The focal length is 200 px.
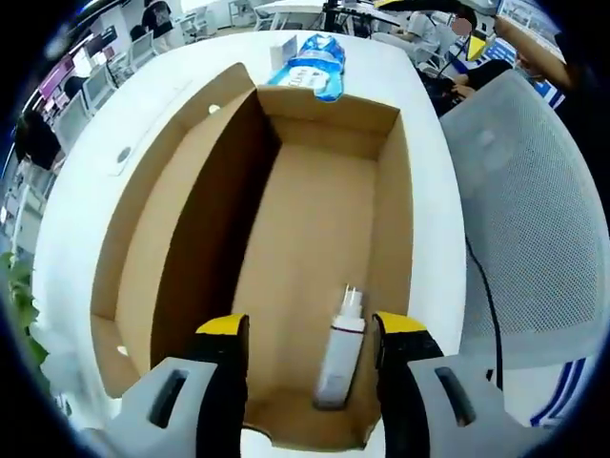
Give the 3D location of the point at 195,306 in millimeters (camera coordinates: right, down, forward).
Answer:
(-96, 66, 136)

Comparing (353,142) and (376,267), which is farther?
(353,142)

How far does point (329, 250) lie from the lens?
0.200 meters

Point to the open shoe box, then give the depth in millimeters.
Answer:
(329,205), 217 millimeters

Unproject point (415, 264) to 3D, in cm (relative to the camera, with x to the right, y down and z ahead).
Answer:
(11.5, 4.2, 20.2)

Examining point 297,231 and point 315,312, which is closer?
point 315,312

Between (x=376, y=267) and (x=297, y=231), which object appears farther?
(x=297, y=231)

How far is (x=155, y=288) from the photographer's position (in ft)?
0.313

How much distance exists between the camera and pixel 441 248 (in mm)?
210

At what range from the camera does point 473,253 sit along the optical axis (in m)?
0.220

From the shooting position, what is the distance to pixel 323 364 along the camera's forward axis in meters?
0.141

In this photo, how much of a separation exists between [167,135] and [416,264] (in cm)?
36.7

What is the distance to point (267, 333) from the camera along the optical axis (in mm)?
169

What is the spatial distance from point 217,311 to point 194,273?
0.057 metres

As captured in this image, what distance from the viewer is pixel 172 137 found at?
0.218m

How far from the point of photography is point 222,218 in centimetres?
16.7

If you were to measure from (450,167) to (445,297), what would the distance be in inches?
7.93

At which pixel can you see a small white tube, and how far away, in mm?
(339,360), 140 mm

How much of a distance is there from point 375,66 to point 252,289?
541 millimetres
